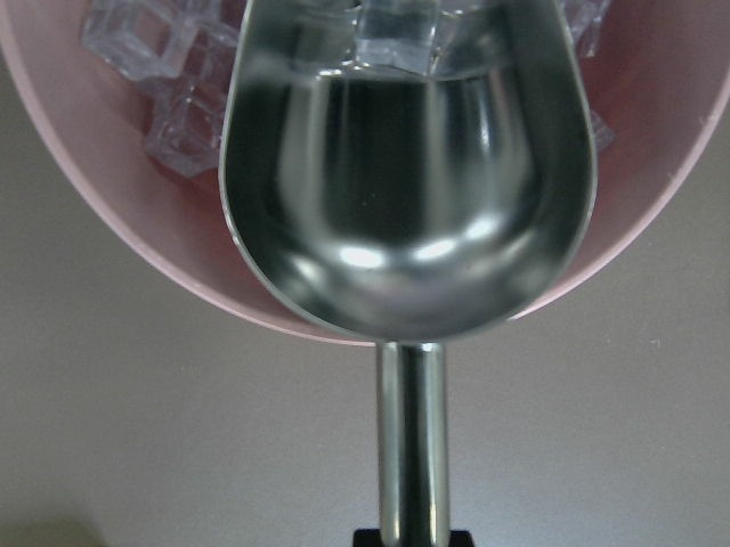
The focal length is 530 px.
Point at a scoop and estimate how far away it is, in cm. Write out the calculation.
Pixel: (406, 204)
Edge pixels: (257, 273), (558, 273)
Size in the image = 558 − 257 = 301 px
Physical size ≈ 7.4 cm
Distance from the camera = focal length × physical size ÷ size in the image = 530 × 7.4 ÷ 301 = 13.0 cm
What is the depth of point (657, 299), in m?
0.276
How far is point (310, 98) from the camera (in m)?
0.144
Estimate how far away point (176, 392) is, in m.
0.255
